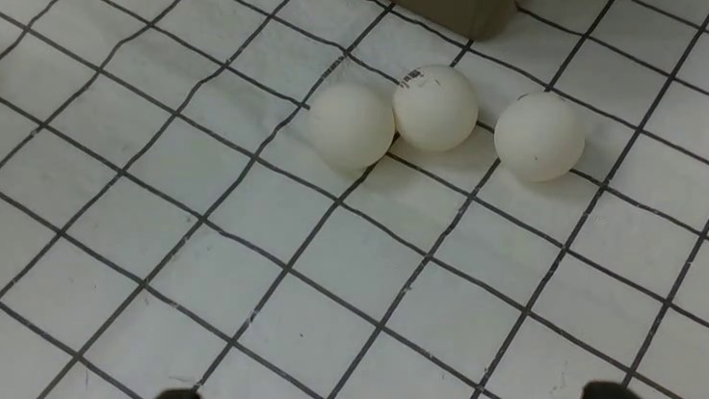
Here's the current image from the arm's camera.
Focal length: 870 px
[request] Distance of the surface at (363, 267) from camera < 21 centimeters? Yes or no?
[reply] no
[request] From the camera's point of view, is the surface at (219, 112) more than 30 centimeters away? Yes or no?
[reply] yes
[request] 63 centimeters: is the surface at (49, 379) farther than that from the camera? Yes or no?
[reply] no
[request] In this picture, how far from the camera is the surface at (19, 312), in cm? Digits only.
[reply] 36.8
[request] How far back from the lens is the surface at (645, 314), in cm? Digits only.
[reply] 36.9
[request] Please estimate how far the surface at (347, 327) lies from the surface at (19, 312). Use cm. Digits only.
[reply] 13.8
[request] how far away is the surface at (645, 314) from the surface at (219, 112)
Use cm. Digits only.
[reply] 21.8
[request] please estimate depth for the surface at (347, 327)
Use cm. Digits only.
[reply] 36.4
